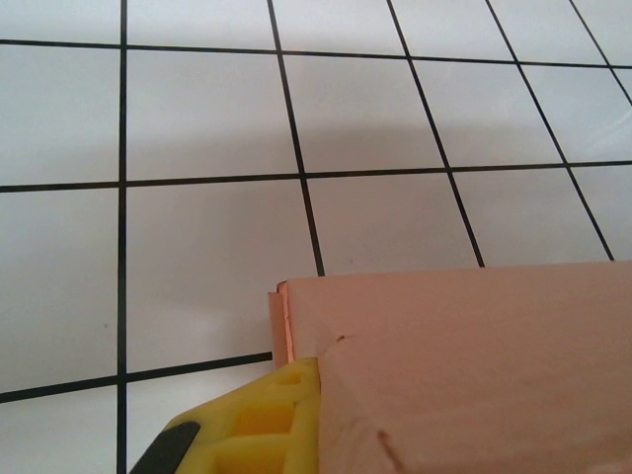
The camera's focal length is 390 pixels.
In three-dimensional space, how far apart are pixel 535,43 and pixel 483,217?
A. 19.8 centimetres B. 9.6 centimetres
A. 19.8 centimetres
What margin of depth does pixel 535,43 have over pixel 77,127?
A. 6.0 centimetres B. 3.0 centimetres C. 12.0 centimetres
C. 12.0 centimetres
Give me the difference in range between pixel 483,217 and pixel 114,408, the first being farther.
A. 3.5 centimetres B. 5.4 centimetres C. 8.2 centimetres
C. 8.2 centimetres
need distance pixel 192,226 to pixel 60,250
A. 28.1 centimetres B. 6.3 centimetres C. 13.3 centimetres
B. 6.3 centimetres
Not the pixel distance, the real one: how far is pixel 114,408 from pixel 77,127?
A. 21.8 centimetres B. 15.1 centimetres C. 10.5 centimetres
B. 15.1 centimetres
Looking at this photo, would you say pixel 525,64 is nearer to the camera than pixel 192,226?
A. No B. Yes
A. No
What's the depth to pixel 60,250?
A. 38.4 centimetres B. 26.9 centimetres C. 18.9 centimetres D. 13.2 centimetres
C. 18.9 centimetres
